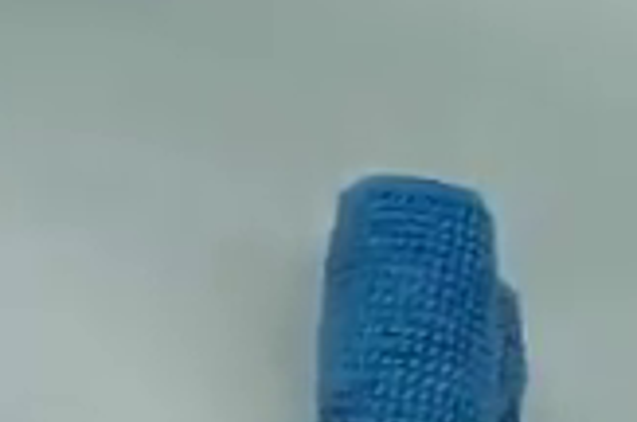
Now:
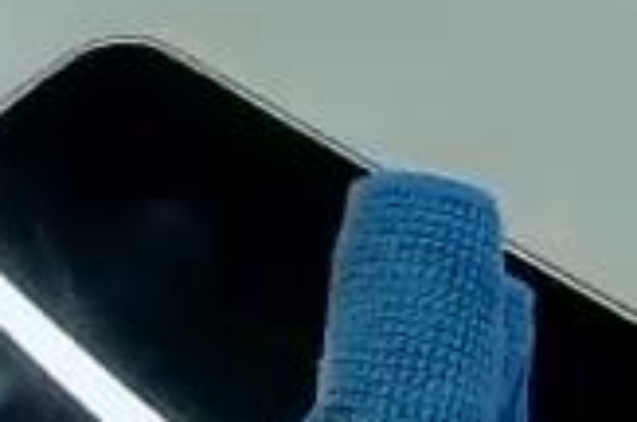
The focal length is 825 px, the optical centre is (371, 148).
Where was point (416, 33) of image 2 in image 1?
out of view
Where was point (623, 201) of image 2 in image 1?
out of view
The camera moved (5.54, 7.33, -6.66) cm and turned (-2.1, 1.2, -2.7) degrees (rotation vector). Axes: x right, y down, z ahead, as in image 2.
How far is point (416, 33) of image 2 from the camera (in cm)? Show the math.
In image 1: out of view, so can't triangulate
Estimated depth ≈ 22.3 cm
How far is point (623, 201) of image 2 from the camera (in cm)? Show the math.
In image 1: out of view, so can't triangulate
Estimated depth ≈ 18.5 cm
